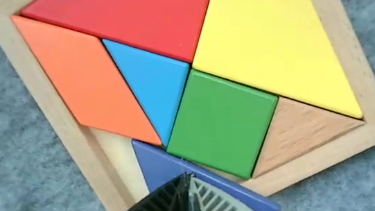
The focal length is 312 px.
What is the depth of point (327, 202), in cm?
13.6
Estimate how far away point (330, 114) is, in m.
0.119
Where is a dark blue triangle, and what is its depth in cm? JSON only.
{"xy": [244, 194], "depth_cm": 12.7}
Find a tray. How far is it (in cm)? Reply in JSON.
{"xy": [84, 145], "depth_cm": 13.0}
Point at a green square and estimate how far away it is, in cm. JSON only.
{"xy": [220, 124], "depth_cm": 12.3}
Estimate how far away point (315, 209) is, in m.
0.137
